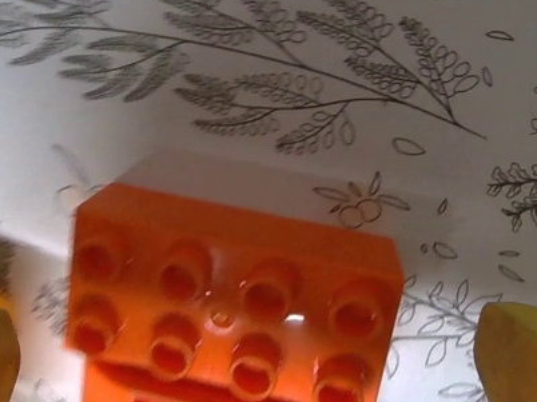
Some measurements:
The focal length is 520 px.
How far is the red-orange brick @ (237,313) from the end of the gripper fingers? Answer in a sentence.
The gap from the gripper tips to the red-orange brick @ (237,313) is around 5 millimetres.
